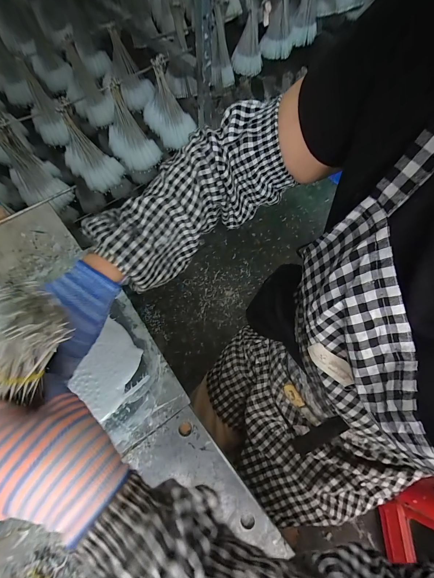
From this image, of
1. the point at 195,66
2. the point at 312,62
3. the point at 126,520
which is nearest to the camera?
the point at 126,520

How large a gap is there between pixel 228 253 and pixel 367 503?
42.82 inches

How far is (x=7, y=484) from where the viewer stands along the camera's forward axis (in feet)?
0.467

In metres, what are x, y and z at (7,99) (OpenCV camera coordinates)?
(-0.684, -0.607, 0.898)

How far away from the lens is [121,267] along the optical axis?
264 millimetres

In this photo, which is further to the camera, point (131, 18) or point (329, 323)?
point (131, 18)

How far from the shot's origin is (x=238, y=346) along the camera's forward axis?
20.62 inches

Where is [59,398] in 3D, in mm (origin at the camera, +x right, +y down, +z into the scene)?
(-122, 87, 190)

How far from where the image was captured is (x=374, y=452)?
0.364 metres

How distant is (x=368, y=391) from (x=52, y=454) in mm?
251

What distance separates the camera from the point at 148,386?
38.2 centimetres

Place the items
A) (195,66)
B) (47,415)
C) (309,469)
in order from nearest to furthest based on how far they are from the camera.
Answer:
(47,415) < (309,469) < (195,66)

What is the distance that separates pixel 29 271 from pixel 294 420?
550 mm

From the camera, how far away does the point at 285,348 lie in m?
0.441

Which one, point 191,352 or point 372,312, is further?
point 191,352

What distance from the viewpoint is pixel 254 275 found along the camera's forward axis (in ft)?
4.157

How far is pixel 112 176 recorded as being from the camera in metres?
0.760

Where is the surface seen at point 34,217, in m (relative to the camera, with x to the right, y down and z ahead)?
(-0.362, -0.134, 0.520)

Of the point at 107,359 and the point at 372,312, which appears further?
the point at 107,359

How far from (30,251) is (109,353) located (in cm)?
26.6

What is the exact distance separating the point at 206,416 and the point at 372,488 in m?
0.300

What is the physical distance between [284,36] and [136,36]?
51.6 centimetres

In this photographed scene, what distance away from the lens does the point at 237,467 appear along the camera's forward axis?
1.427ft
